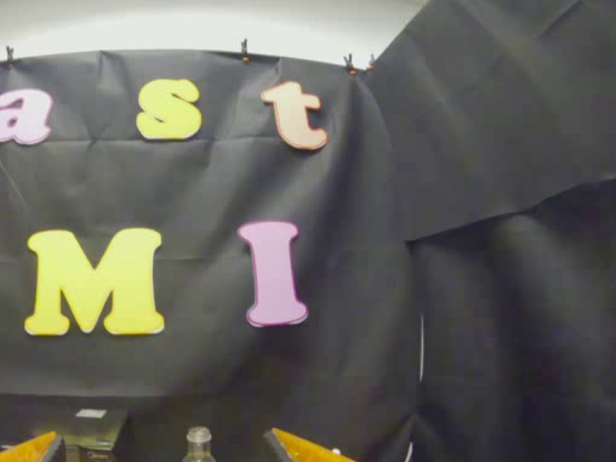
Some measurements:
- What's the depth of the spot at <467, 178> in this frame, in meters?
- I'd say 0.930 meters.
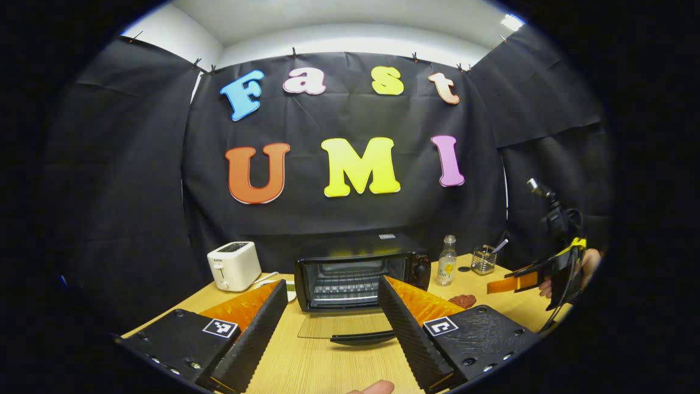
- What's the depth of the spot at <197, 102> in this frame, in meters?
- I'd say 0.666 meters.
